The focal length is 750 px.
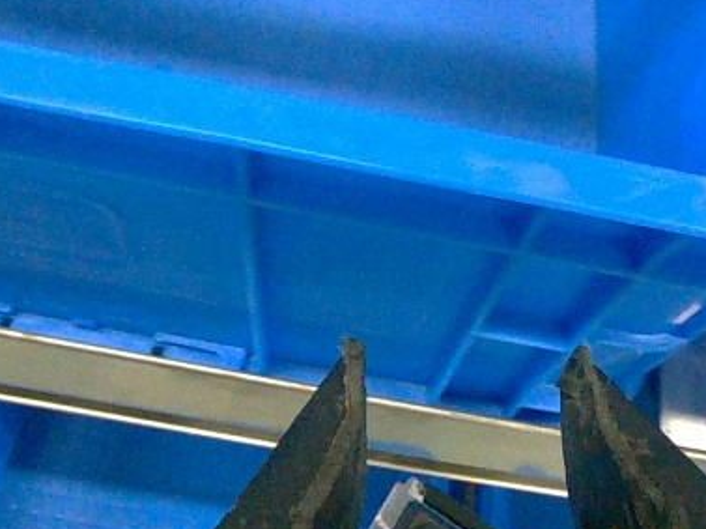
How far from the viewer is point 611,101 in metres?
0.35

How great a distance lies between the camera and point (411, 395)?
0.27 metres

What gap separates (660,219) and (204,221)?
104 millimetres

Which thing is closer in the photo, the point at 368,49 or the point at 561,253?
the point at 561,253

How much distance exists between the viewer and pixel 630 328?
0.687ft

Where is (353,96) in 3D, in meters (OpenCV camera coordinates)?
(0.000, -0.083, 0.368)

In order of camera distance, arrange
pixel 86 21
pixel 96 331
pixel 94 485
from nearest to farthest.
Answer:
pixel 96 331 < pixel 86 21 < pixel 94 485

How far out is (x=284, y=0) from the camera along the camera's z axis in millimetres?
391

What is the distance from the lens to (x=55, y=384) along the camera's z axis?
30.5 cm

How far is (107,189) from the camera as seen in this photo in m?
0.18

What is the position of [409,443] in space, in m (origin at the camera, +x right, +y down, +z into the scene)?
(0.022, 0.069, 0.295)

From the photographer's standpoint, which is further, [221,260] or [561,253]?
[221,260]

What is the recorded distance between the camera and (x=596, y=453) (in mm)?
83

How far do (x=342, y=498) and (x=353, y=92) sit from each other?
31.1 cm

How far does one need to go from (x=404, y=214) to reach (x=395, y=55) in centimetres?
23.6

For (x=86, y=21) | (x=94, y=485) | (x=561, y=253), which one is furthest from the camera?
(x=94, y=485)

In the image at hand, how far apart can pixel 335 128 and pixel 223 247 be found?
6.2 centimetres

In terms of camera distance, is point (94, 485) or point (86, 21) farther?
point (94, 485)

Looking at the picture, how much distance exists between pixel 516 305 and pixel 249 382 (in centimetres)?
11.1

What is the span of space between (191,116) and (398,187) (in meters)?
0.04

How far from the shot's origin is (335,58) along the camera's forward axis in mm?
377

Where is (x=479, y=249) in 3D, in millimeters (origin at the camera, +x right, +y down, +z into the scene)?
(29, -3, 175)

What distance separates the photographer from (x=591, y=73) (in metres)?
0.38
